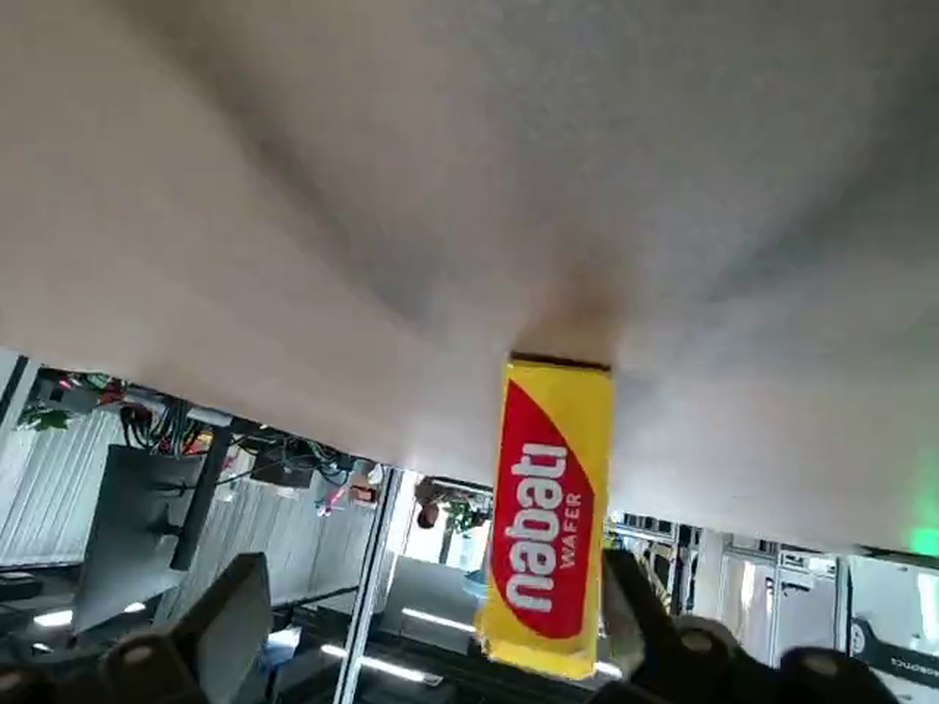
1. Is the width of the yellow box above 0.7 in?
Yes.
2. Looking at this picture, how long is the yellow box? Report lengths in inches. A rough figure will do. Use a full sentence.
The longest measurement of the yellow box is around 4 in.
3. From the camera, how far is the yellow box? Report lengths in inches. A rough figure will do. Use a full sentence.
The yellow box is at a depth of 6 in.
